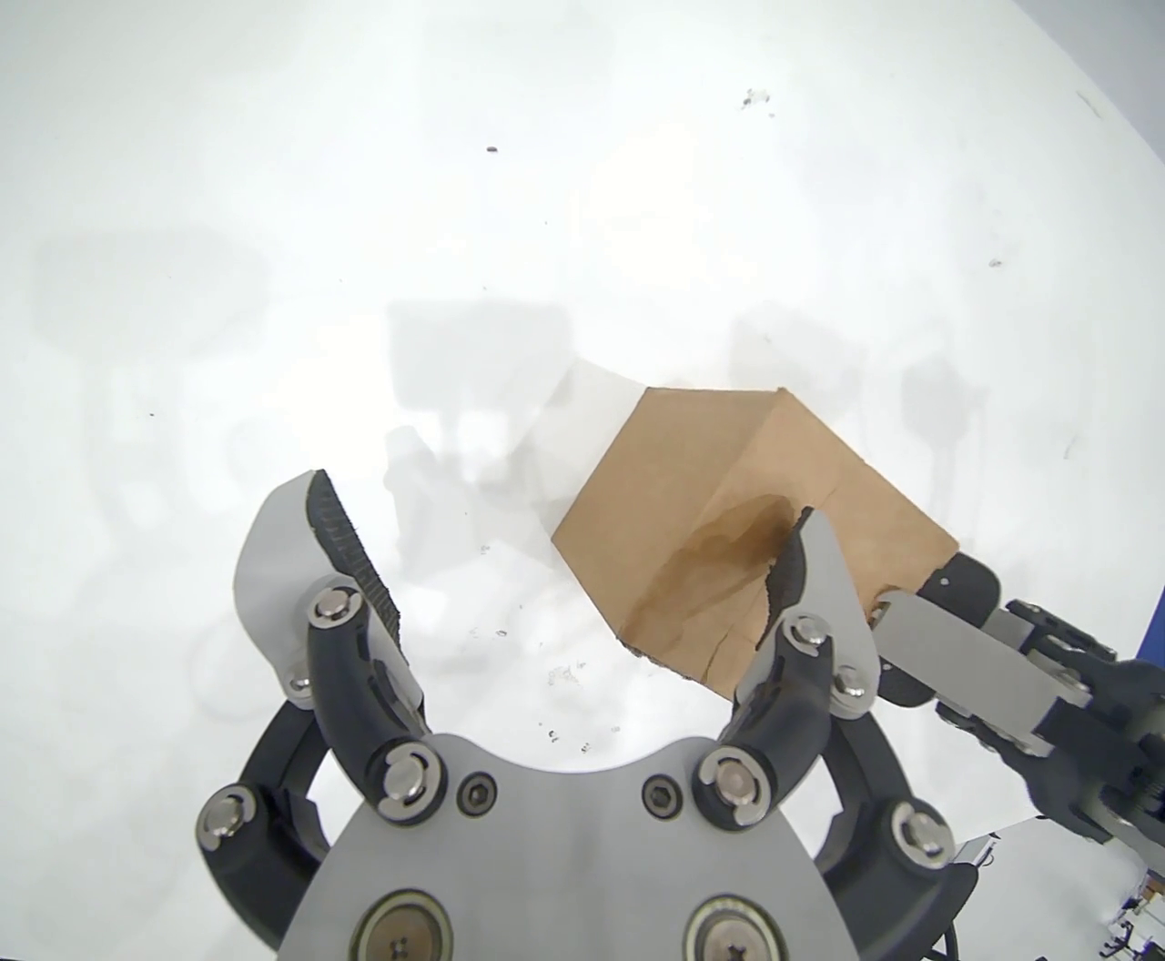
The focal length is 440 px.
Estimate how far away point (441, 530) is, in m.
0.176
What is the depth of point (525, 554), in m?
0.189
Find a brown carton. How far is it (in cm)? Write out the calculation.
Position in the image: (673, 535)
Endpoints: (640, 651), (833, 434)
Size in the image = √((833 − 640)² + (651 − 434)²) = 290 px
Physical size ≈ 8.0 cm
Depth = focal length × physical size ÷ size in the image = 440 × 8.0 ÷ 290 = 12.1 cm
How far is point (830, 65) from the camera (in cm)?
17.6
